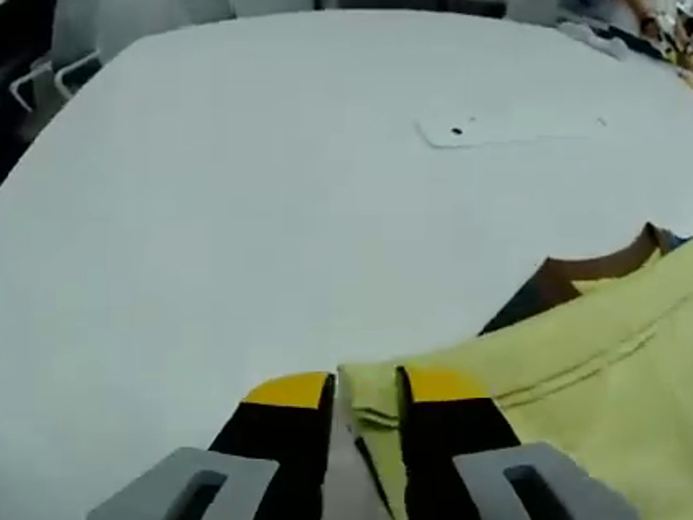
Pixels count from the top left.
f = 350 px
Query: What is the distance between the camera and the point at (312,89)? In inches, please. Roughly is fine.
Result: About 13 in
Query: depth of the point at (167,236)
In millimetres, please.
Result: About 200 mm
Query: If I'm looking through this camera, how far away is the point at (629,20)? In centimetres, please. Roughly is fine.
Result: About 77 cm
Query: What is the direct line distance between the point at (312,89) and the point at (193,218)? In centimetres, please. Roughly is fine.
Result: About 20 cm
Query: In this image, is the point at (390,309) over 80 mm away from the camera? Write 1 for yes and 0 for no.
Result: 1
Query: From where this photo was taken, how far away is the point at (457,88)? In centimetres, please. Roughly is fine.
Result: About 35 cm
